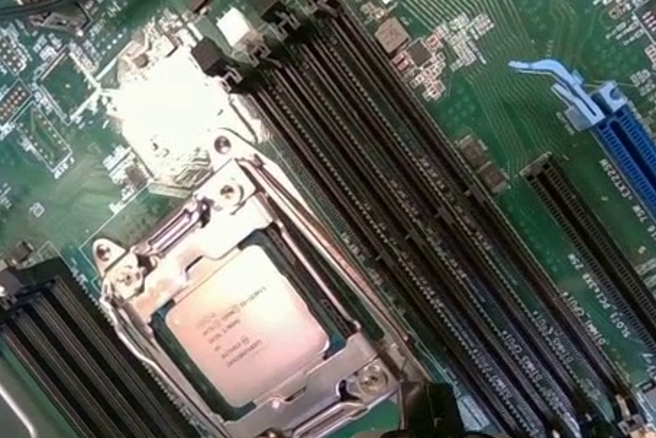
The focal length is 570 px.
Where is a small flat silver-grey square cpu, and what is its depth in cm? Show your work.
Position in the image: (241, 331)
Endpoints: (208, 279), (284, 378)
Size in pixels = √((284 - 208)² + (378 - 279)²) = 125 px
True size ≈ 3.7 cm
Distance = focal length · true size / size in pixels = 570 · 3.7 / 125 = 16.9 cm
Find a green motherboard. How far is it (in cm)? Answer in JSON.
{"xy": [552, 2], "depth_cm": 14.1}
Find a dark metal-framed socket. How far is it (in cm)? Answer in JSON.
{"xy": [129, 279], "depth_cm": 17.8}
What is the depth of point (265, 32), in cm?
15.4
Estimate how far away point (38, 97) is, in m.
0.18
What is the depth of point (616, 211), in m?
0.15
